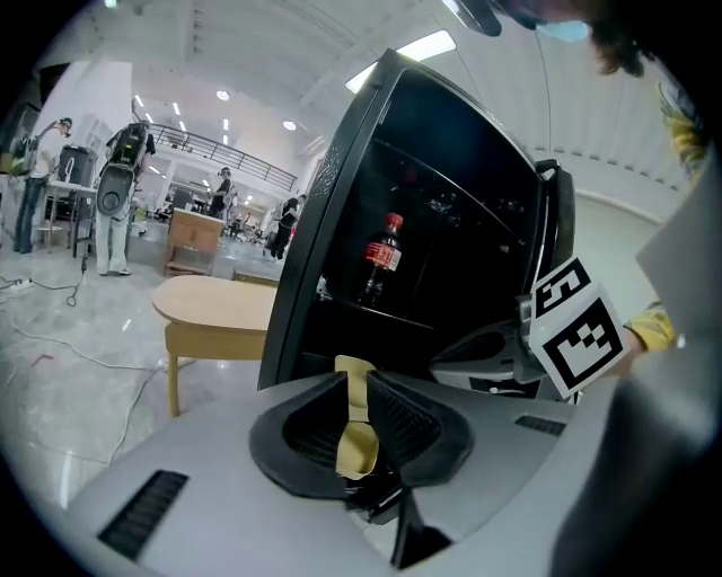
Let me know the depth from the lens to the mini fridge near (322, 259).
roughly 14.9 centimetres
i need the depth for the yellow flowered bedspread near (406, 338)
not visible
